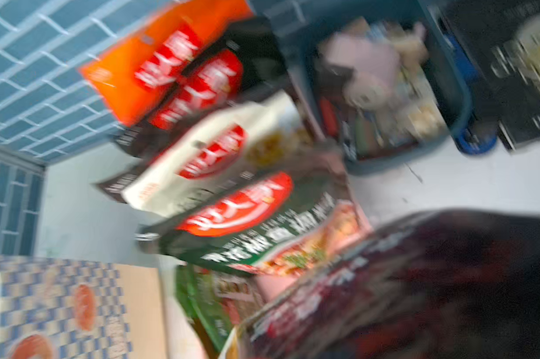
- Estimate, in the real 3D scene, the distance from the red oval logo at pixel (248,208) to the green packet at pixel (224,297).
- approx 6.2 inches
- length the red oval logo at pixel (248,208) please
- That's around 4.0 inches.
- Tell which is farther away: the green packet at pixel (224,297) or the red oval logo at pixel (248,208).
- The green packet is deeper.
